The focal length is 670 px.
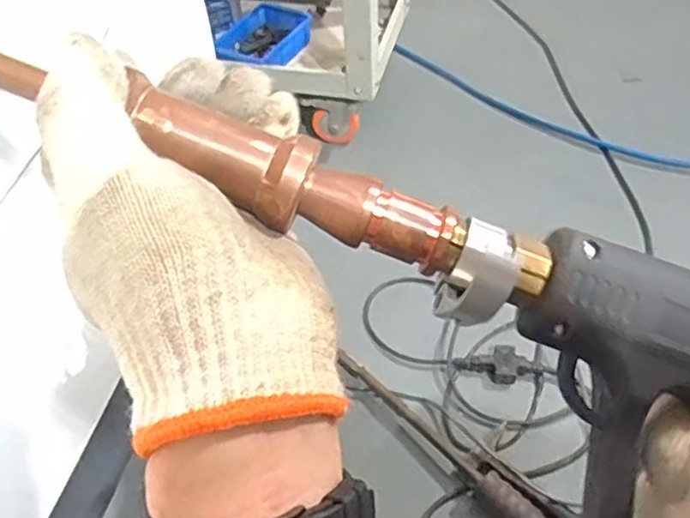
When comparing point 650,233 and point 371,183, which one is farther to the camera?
point 650,233

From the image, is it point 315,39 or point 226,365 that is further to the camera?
point 315,39

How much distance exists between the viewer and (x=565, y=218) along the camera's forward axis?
4.692 feet

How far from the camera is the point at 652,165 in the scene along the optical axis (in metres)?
1.350

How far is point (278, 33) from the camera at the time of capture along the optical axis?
5.024 feet

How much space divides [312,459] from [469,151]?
1.316 metres

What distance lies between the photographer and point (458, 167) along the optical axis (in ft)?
4.825

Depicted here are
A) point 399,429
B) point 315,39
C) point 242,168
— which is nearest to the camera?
point 242,168

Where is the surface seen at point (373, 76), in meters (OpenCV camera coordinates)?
(0.056, -0.364, 1.336)

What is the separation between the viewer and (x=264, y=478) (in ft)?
0.625

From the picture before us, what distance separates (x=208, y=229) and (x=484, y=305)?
10.7cm

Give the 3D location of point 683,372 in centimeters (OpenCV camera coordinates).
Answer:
(12.6, 4.2, 24.8)

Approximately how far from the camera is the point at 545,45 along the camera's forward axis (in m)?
1.781

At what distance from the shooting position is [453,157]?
146.7 centimetres

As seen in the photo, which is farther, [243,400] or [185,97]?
[185,97]

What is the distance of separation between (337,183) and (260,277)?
0.225 feet

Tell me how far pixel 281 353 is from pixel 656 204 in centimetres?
131.8

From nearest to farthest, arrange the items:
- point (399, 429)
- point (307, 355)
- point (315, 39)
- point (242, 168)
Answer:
point (307, 355) → point (242, 168) → point (399, 429) → point (315, 39)

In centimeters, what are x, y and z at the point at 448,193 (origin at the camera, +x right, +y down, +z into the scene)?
(23.5, -14.9, 151.5)

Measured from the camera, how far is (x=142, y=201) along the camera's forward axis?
0.599 ft

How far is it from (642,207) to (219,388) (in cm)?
133.5

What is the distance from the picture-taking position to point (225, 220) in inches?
7.65

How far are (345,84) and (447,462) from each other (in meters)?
0.774
